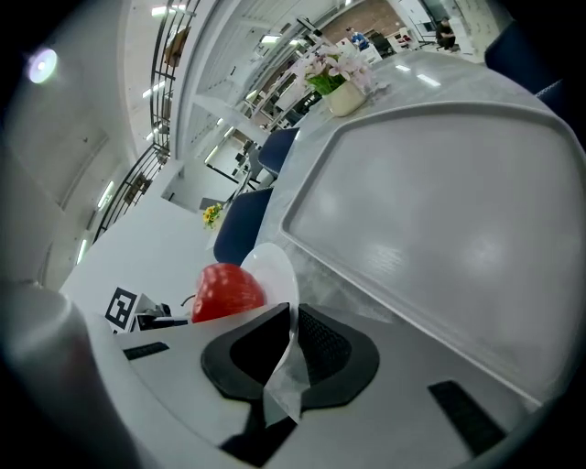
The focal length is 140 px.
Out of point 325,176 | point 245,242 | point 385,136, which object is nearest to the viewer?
point 385,136

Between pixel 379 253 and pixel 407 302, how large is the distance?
2.18 inches

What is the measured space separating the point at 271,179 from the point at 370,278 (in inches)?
69.17

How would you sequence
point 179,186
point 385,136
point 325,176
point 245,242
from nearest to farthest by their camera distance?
point 385,136
point 325,176
point 245,242
point 179,186

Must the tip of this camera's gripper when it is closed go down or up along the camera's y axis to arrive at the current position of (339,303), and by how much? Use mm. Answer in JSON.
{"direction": "down", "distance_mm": 23}

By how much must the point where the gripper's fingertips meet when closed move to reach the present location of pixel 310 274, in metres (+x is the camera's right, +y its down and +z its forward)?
(0.031, 0.001, 0.093)

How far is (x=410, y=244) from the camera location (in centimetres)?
11.0

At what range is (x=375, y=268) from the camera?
0.127 meters

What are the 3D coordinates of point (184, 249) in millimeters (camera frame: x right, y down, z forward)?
(-1946, 210, 2074)

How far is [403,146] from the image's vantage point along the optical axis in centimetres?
14.5

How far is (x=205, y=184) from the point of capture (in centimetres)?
470.5

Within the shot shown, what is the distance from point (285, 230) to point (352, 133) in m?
0.248

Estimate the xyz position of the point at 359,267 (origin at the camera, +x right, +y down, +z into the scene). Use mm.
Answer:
(71, 33, 141)

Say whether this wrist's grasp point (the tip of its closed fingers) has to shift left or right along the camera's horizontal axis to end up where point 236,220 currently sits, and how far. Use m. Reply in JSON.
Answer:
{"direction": "left", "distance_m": 0.210}

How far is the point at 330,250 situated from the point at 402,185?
0.122 meters

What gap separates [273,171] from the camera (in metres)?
0.592

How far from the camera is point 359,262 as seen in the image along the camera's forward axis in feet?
0.472

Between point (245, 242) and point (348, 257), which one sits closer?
point (348, 257)

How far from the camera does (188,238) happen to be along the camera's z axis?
2153 mm

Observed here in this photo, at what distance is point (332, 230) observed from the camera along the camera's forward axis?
0.192 metres

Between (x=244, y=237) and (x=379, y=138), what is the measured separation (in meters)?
0.477

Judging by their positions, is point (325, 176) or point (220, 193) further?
point (220, 193)

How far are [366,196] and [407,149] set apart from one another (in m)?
0.092

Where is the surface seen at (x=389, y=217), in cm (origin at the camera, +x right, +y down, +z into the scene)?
(10.6, -2.3, 13.6)

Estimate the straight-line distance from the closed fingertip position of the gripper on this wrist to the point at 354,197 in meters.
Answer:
0.164

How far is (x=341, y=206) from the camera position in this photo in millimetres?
196
